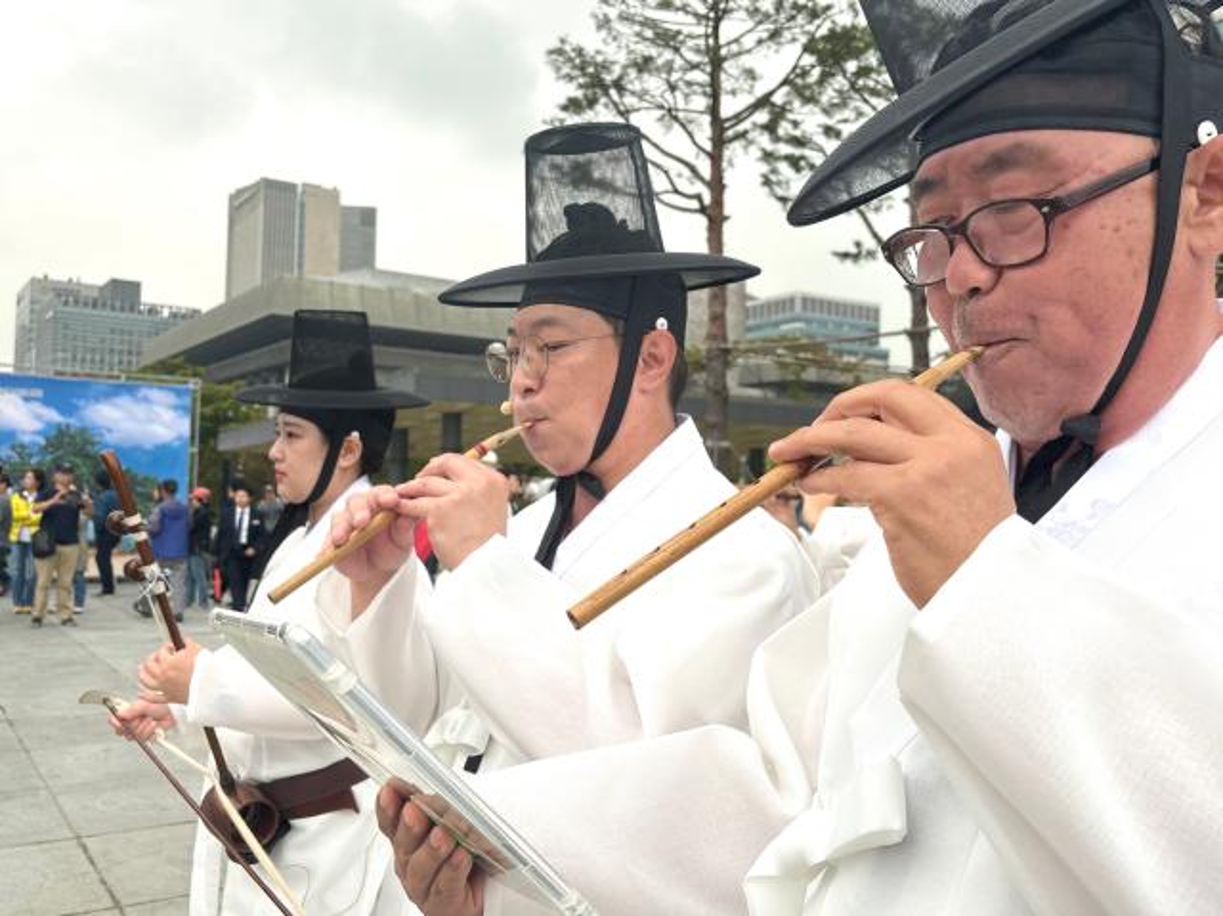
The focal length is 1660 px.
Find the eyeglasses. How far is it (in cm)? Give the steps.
Pixel: (996, 230)
Opposite edges: (893, 266), (1158, 165)
Size in the image = sqrt((1158 - 893)**2 + (266 - 165)**2) = 284 px
True size ~ 15.4 cm
Depth = focal length * true size / size in the image = 1660 * 15.4 / 284 = 90.0 cm
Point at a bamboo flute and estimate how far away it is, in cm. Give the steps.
Pixel: (729, 511)
Opposite edges: (572, 618), (981, 347)
Size in the image = sqrt((981 - 572)**2 + (618 - 347)**2) = 491 px
True size ~ 26.3 cm
Depth = focal length * true size / size in the image = 1660 * 26.3 / 491 = 88.9 cm
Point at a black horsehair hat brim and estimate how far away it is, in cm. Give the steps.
Pixel: (595, 270)
Opposite edges: (438, 297), (755, 266)
Size in the image = sqrt((755 - 438)**2 + (297 - 266)**2) = 319 px
True size ~ 25.7 cm
Depth = focal length * true size / size in the image = 1660 * 25.7 / 319 = 133.7 cm
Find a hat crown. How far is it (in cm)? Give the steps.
Pixel: (589, 194)
Opposite edges: (564, 127), (612, 253)
Size in the image = sqrt((612 - 564)**2 + (253 - 127)**2) = 135 px
True size ~ 11.3 cm
Depth = focal length * true size / size in the image = 1660 * 11.3 / 135 = 138.9 cm
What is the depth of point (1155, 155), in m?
0.889
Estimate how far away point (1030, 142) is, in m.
0.893
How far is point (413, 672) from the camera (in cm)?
139.4
